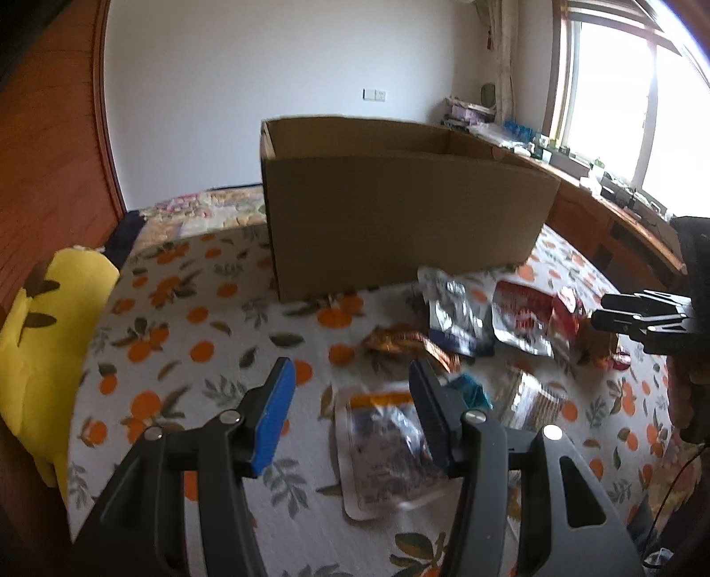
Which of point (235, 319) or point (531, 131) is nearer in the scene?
point (235, 319)

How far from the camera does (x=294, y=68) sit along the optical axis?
1.312 meters

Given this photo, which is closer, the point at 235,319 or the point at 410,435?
the point at 410,435

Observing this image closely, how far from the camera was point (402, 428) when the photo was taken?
0.477 feet

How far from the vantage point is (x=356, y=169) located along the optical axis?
160 mm

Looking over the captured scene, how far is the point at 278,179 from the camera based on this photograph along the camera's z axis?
15.1 cm

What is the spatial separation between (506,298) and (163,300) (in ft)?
1.108

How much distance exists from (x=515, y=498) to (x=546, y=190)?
0.930ft

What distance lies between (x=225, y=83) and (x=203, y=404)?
6.331 ft

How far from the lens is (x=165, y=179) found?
148.8 centimetres

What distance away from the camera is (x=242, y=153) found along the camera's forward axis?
160.4 centimetres

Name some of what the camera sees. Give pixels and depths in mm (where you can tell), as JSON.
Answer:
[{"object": "gold wrapper", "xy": [400, 342], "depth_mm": 185}, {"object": "cardboard box", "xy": [400, 222], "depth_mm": 202}, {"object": "yellow plush", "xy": [40, 346]}]

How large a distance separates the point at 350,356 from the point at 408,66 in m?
2.196

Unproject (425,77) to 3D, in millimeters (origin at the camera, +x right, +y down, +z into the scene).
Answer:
(553, -1666, 1559)

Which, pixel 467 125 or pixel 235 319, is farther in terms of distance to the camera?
pixel 467 125

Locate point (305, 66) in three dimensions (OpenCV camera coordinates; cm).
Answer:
(-32.1, -150.5, 131.9)

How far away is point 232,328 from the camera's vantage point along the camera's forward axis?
0.661 ft

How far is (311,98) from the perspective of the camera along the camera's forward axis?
1499mm
